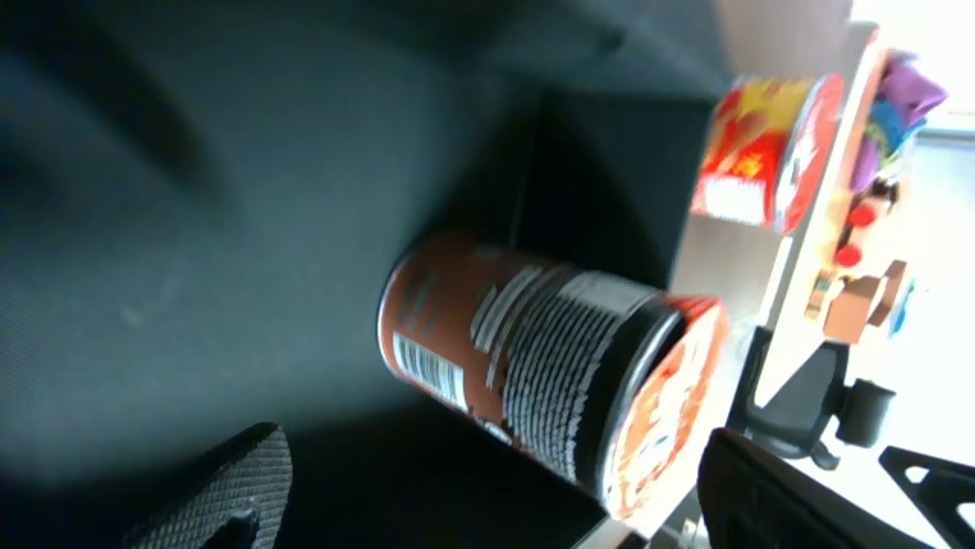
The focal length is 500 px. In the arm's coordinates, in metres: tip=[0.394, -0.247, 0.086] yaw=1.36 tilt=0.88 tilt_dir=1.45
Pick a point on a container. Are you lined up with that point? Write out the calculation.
Container: pixel (777, 115)
Spot straight below the gripper: (255, 312)
Gap right in the image ≈ 0.186 m
Gap up in the image ≈ 0.053 m
Image right, in the arm's axes = (cos(yaw), sin(yaw)) = (cos(1.36), sin(1.36)) = (0.209, 0.978)
Image up, in the arm's axes = (-sin(yaw), cos(yaw)) = (-0.978, 0.209)
Move = gap right × image right + gap up × image up = 0.186 × (0.209, 0.978) + 0.053 × (-0.978, 0.209) = (-0.013, 0.193) m
Goal = tip + move = (0.394, -0.247) + (-0.013, 0.193) = (0.381, -0.054) m
Length of the move = √((-0.013)² + 0.193²) = 0.193 m
Lined up (within 0.02 m)? 0.193 ≥ 0.02, so no
